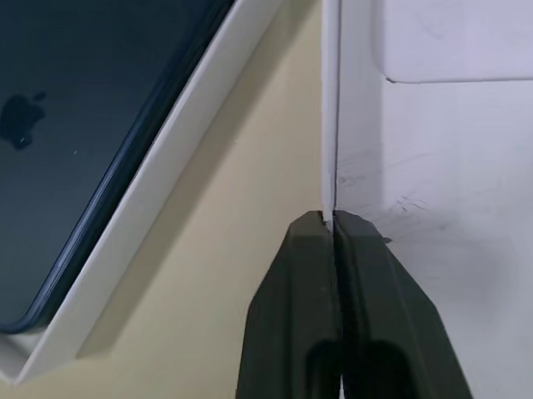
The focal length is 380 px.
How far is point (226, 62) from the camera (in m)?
0.12
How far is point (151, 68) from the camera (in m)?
0.11
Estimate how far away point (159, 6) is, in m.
0.11
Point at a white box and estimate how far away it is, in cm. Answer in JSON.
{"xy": [246, 15], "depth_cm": 11.2}
